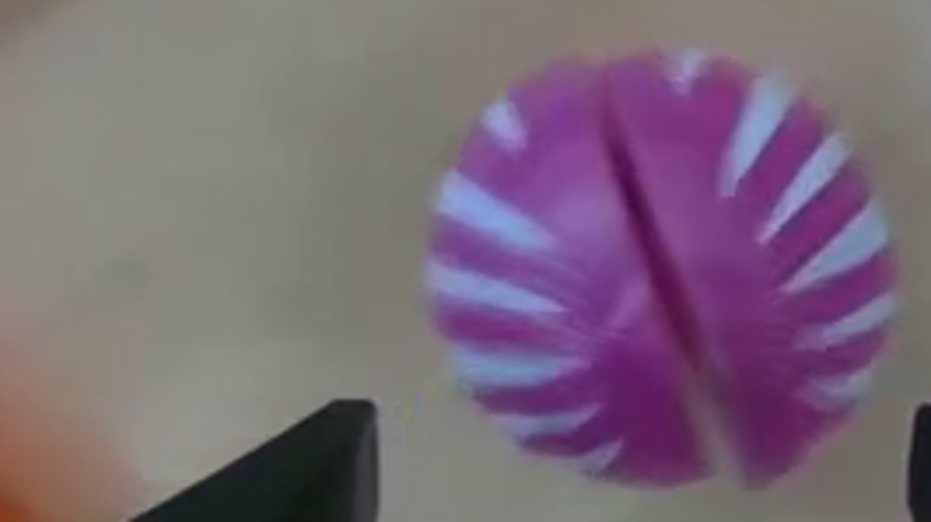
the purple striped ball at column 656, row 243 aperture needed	0.058 m.
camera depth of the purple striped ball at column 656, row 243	0.131 m.
